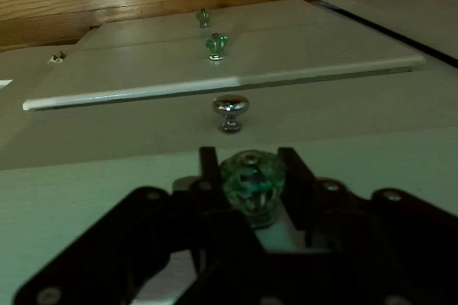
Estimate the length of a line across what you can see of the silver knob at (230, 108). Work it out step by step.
True span: about 3.2 cm
Endpoints: (230, 94), (230, 133)
Apparent span = 133 - 94 = 39 px
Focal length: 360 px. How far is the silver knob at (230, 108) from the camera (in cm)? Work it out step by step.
Depth = focal length * true span / apparent span = 360 * 3.2 / 39 = 29.5 cm
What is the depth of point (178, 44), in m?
0.560
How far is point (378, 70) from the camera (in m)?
0.391
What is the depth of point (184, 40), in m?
0.583
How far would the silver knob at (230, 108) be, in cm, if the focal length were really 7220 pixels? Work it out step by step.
Depth = focal length * true span / apparent span = 7220 * 3.2 / 39 = 592.4 cm
